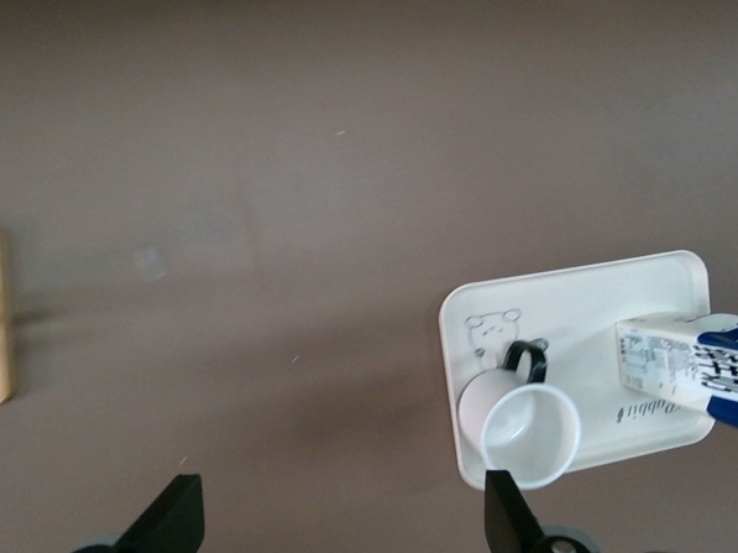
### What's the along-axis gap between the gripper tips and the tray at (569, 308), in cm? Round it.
35 centimetres

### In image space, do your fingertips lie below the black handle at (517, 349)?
Yes

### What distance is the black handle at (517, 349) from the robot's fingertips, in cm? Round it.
36 centimetres

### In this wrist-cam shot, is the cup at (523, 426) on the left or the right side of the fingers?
Right

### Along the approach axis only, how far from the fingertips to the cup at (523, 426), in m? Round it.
0.34 metres

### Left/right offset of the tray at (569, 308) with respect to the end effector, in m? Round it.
0.21 metres to the right

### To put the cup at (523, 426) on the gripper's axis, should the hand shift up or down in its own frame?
Down

